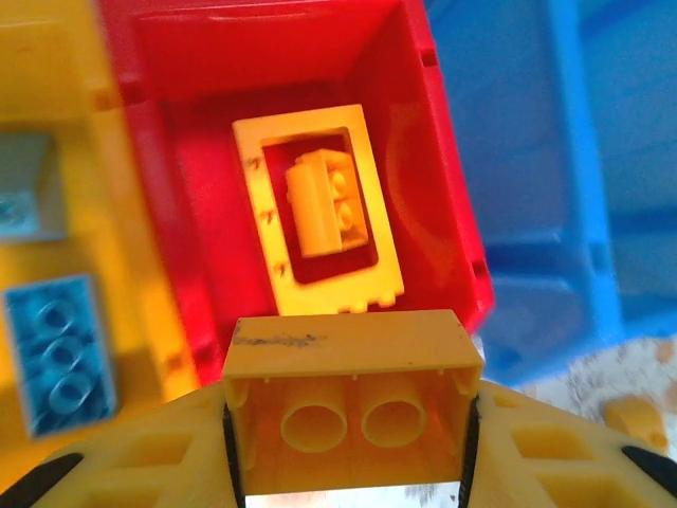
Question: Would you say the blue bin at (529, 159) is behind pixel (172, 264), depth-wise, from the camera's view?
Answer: yes

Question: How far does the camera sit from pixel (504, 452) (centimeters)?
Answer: Close to 6.6 centimeters.

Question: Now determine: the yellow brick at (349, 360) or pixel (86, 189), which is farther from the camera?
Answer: Pixel (86, 189).

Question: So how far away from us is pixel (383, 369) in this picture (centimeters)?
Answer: That's 7.4 centimeters.

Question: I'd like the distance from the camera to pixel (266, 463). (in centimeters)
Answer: Roughly 8.1 centimeters.

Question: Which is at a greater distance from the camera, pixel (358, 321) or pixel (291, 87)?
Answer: Probably pixel (291, 87).

